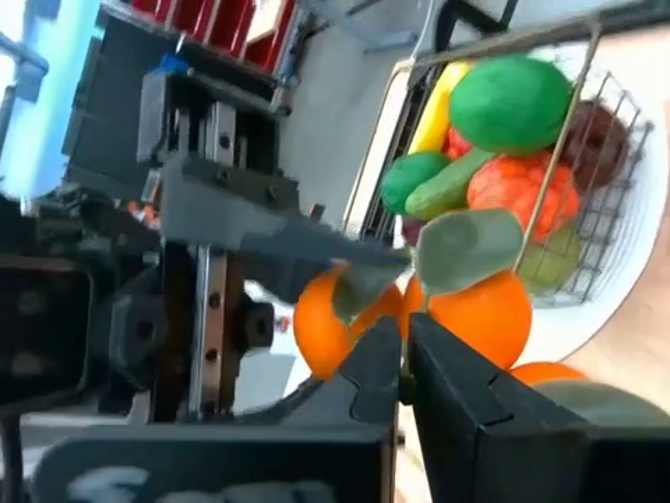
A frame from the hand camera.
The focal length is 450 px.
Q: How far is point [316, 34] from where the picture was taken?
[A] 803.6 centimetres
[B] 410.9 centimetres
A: B
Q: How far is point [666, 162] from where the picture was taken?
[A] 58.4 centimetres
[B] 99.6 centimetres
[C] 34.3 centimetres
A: C
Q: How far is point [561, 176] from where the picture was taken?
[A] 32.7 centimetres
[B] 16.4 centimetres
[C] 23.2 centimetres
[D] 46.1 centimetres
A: A
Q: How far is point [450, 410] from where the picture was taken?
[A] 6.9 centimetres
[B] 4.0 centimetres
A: A
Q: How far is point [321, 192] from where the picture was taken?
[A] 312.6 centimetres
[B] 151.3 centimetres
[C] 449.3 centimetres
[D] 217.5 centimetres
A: A
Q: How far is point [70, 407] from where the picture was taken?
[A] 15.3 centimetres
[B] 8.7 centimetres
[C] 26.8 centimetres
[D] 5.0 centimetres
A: A
